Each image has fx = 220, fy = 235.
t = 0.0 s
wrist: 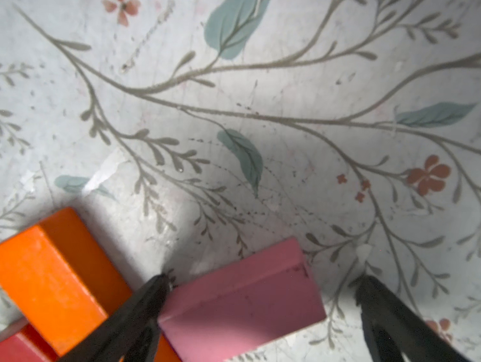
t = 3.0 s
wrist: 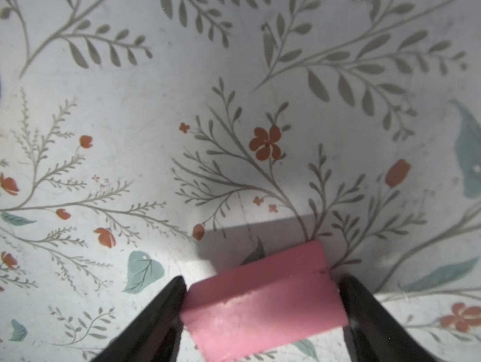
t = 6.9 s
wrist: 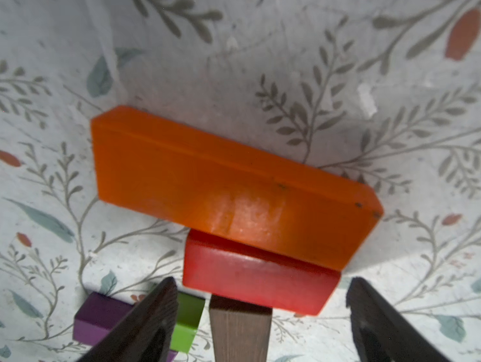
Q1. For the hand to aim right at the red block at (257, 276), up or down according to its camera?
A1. up

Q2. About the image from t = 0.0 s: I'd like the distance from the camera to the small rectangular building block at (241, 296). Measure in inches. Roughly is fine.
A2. 3

